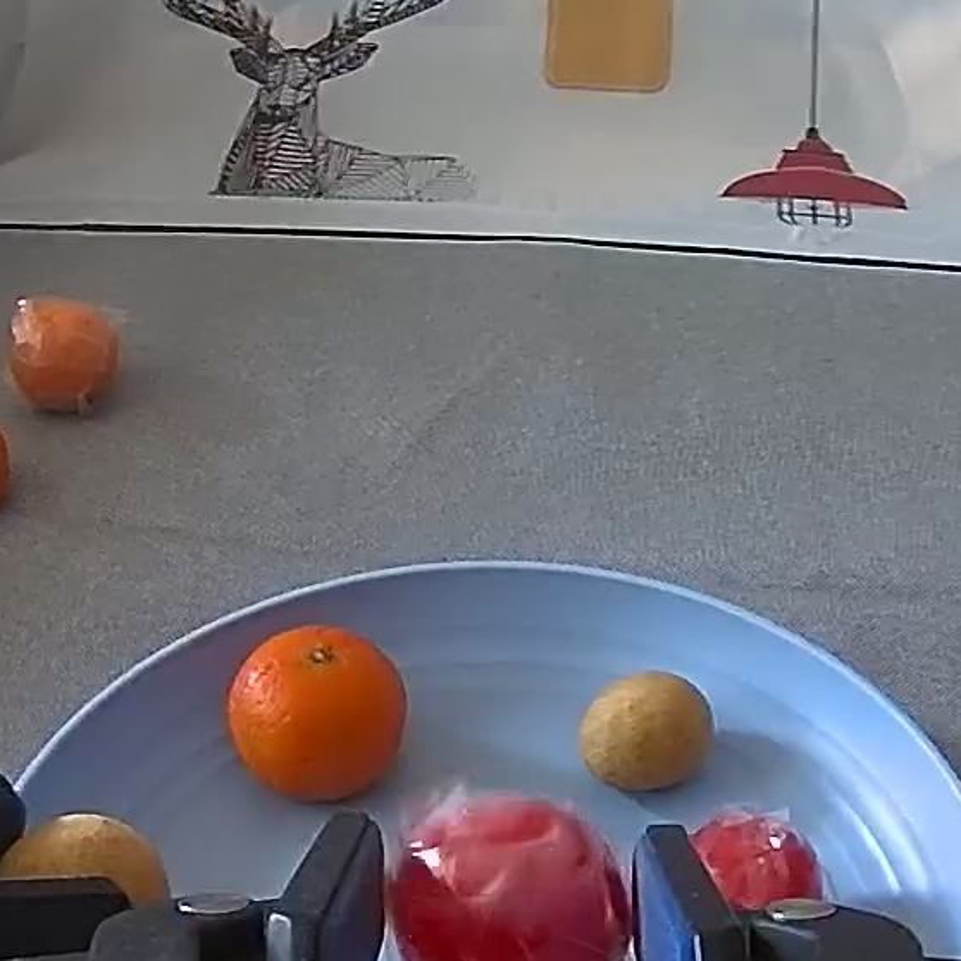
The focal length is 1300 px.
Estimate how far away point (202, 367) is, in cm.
45.5
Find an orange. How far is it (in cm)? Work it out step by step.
Pixel: (316, 710)
Opposite edges: (227, 695), (403, 731)
Apparent size = sqrt((403 - 227)^2 + (731 - 695)^2) = 180 px
True size: about 3.9 cm
Depth = focal length * true size / apparent size = 1300 * 3.9 / 180 = 28.2 cm
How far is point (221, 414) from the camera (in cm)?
42.8
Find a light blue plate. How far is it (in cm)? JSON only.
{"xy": [498, 655], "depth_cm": 30.7}
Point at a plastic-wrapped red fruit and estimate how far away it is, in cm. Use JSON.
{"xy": [756, 856], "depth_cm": 23.3}
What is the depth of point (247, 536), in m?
0.373
